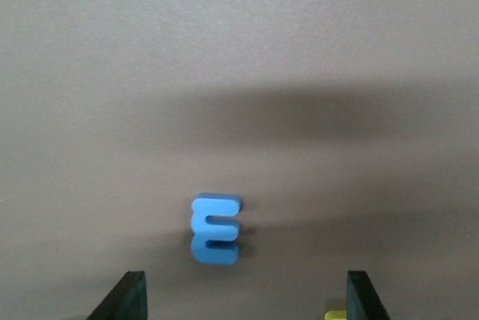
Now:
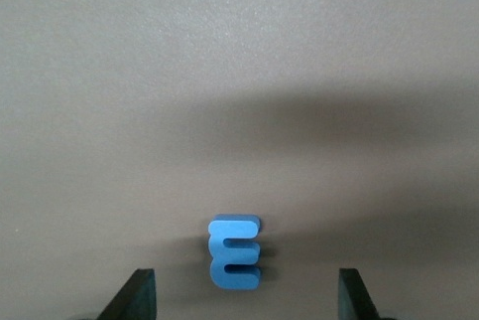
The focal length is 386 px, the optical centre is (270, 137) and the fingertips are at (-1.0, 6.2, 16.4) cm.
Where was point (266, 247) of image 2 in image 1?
[245, 226]
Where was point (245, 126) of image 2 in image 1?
[232, 111]
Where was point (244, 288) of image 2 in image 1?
[222, 263]
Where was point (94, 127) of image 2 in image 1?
[85, 104]
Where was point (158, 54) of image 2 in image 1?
[152, 37]
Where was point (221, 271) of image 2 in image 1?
[202, 246]
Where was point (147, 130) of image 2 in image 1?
[137, 109]
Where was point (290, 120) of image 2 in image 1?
[274, 108]
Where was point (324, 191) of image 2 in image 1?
[303, 176]
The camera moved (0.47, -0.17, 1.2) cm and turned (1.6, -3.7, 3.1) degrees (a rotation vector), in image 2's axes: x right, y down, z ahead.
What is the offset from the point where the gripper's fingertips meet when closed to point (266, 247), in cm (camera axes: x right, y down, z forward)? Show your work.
In image 1: (245, 226)
Lens distortion: small
With the camera's turn undone = (245, 226) rotated by (-1.6, 3.7, -3.1) degrees = (275, 238)
Disparity in x = 275 - 266 = 9 px, too small to triangulate
Depth by eye ≈ 19.1 cm
Right of the camera = (x - centre x) × depth / focal length = (266 - 270) × 19.1 / 386 = -0.2 cm
Down from the camera = (y - centre y) × depth / focal length = (247 - 137) × 19.1 / 386 = 5.4 cm
From the fingertips = (right, down, depth) - fingertips = (-0.2, 5.4, 19.1) - (-1.0, 6.2, 16.4) = (0.8, -0.8, 2.7) cm
Between the fingers? no
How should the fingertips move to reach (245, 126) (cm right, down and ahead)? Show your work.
In image 1: (232, 111)
Lens distortion: small
With the camera's turn undone = (232, 111) rotated by (-1.6, 3.7, -3.1) degrees = (256, 123)
Disparity in x = 256 - 245 = 11 px
Pixels from centre = 256 - 270 = -14 px
Depth = (focal length × move right - pixels from centre × move ahead) / disparity = (386 × 0.47 - (-14) × 1.2) / 11 = (181.42 - (-16.8)) / 11 = 198.22 / 11 = 18.0 cm
Right of the camera = (x - centre x) × depth / focal length = (245 - 270) × 18.0 / 386 = -1.2 cm
Down from the camera = (y - centre y) × depth / focal length = (126 - 137) × 18.0 / 386 = -0.5 cm
From the fingertips = (right, down, depth) - fingertips = (-1.2, -0.5, 18.0) - (-1.0, 6.2, 16.4) = (-0.2, -6.7, 1.6) cm
Between the fingers? no
